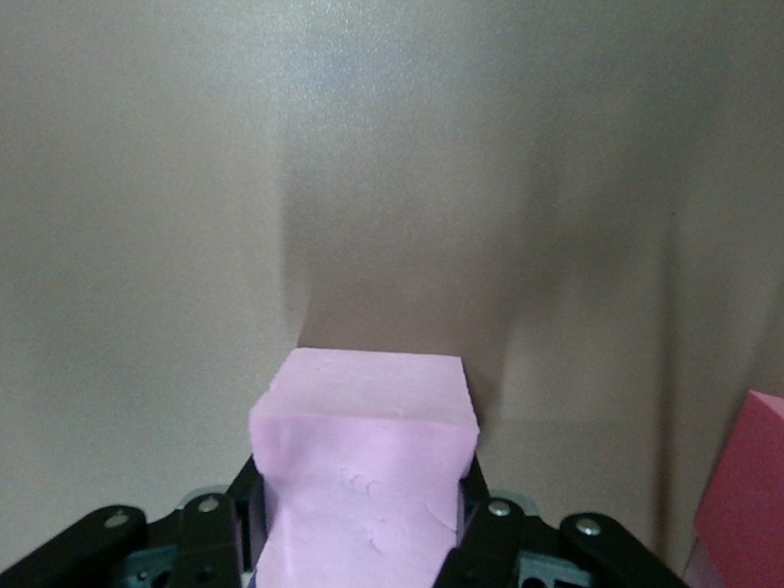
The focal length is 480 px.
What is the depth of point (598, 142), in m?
0.16
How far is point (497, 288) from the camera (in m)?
0.17
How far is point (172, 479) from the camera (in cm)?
20.0
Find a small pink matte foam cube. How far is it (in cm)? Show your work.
Pixel: (363, 435)
Edges: (257, 467), (467, 467)
Size in pixels = 467 − 257 = 210 px
Real size ≈ 5.8 cm
Depth = focal length × real size / size in pixels = 480 × 5.8 / 210 = 13.3 cm
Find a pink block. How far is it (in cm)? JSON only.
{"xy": [739, 521], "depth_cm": 15.9}
